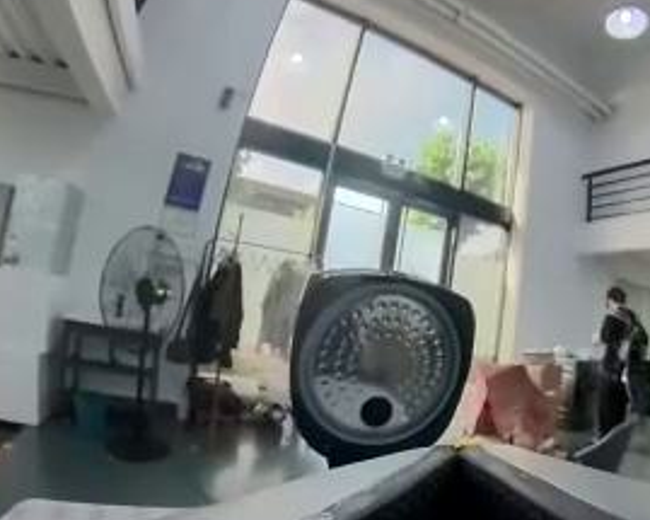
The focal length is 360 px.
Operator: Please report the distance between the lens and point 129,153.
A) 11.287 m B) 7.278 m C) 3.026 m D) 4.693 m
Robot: C
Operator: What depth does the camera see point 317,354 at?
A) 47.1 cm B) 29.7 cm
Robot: A
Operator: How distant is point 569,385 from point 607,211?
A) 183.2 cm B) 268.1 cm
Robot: B
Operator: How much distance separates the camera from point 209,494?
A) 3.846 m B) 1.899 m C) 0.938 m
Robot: B
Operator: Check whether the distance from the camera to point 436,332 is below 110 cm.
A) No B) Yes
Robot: B
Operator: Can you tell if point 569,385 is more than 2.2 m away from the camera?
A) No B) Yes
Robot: B
